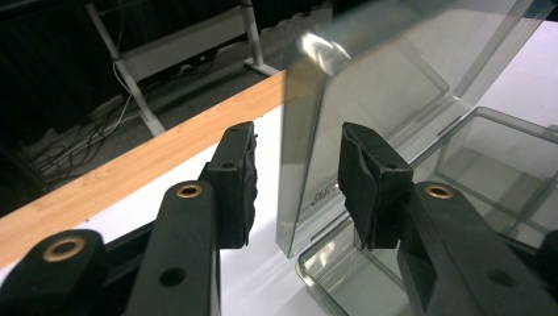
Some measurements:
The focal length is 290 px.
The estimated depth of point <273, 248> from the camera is 0.211 metres.
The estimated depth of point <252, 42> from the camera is 1.742 metres.
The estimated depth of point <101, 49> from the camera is 1.595 metres.
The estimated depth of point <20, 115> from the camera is 1.487 metres.
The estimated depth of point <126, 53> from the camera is 1.389 metres.
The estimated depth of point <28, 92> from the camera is 1.468 metres.
